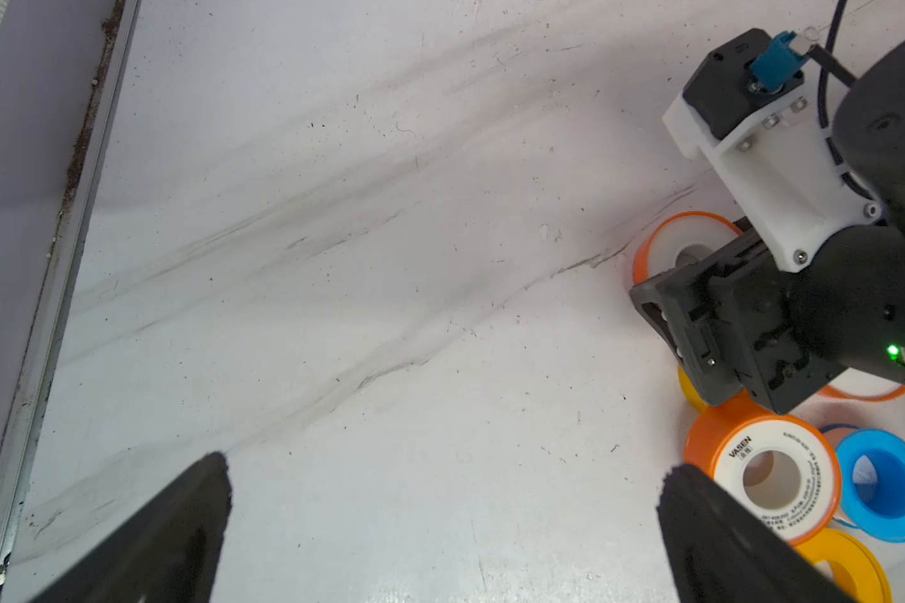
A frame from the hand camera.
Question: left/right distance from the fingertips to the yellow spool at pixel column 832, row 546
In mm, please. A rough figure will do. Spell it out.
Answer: Two hundred seven millimetres to the right

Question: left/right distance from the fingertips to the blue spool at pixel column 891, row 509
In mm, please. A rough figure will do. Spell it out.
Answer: Two hundred forty-five millimetres to the right

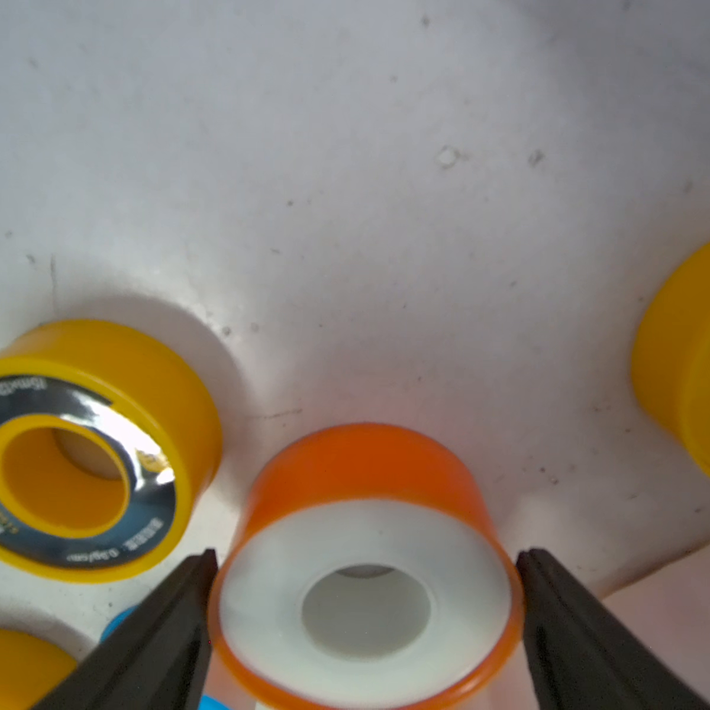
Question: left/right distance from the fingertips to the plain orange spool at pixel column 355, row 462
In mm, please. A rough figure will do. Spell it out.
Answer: Two millimetres to the left

